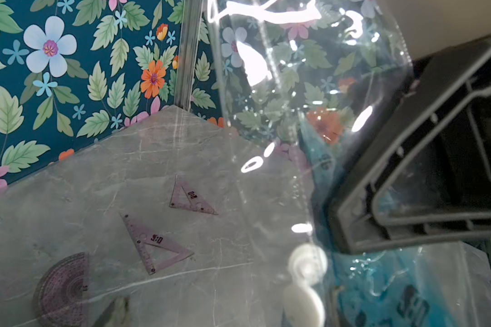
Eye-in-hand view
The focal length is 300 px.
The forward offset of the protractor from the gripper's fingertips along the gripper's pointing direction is 6.9 inches.
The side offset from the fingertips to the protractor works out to 7.4 inches to the left.
